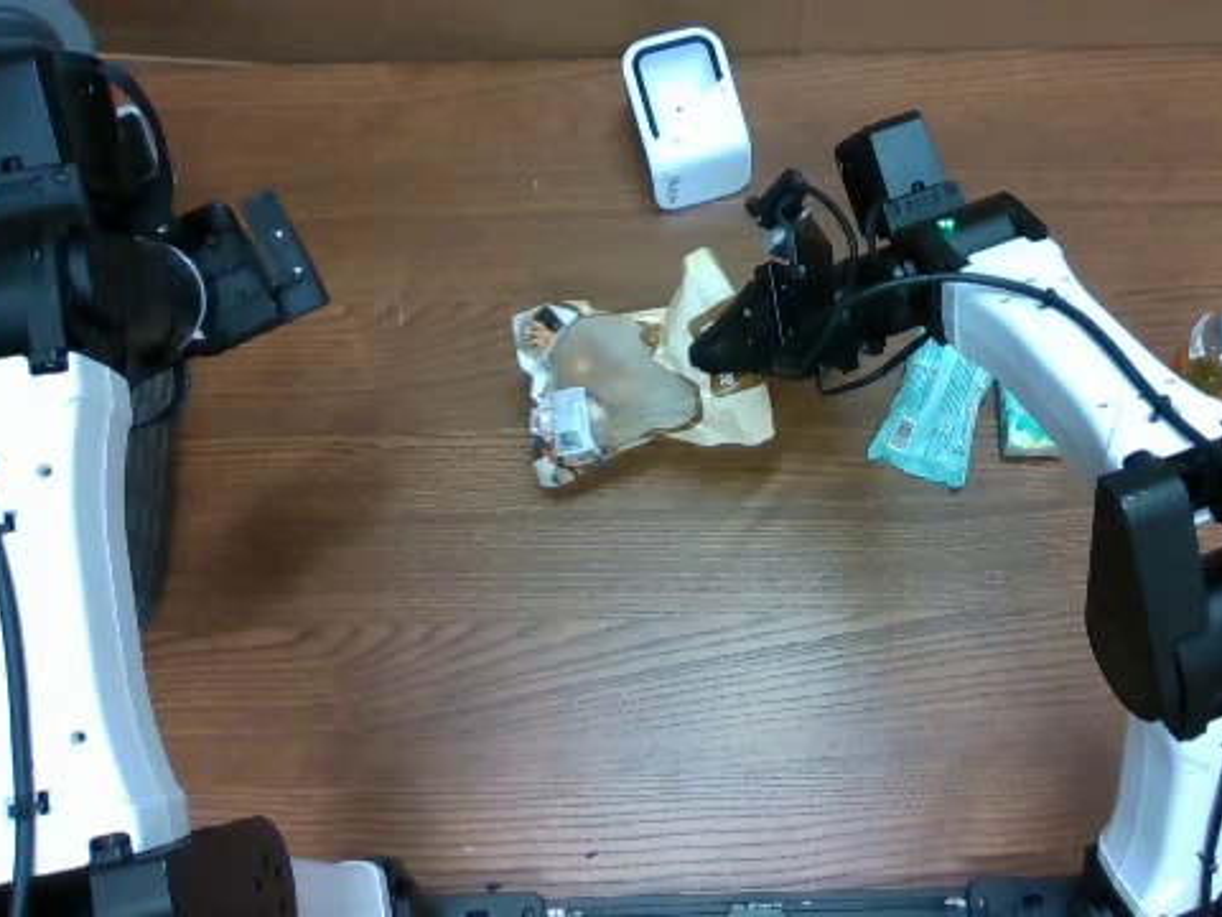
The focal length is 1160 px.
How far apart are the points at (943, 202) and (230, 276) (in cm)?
40.8
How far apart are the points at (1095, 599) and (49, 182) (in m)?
0.484
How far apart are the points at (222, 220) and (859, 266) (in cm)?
38.0
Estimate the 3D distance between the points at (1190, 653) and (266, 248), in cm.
49.5
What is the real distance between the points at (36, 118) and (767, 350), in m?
0.432
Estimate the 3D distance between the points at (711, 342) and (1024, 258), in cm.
27.7
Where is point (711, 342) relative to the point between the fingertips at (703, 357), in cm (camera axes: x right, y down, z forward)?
0.5, -1.0, -1.2
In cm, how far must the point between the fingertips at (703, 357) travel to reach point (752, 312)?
5.6
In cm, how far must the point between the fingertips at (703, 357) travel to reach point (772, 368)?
9.7
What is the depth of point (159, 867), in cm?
37.8
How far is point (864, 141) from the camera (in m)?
0.717
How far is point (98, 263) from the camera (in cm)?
43.1
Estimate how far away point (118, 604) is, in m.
0.423
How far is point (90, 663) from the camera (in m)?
0.397
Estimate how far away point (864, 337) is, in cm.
76.2
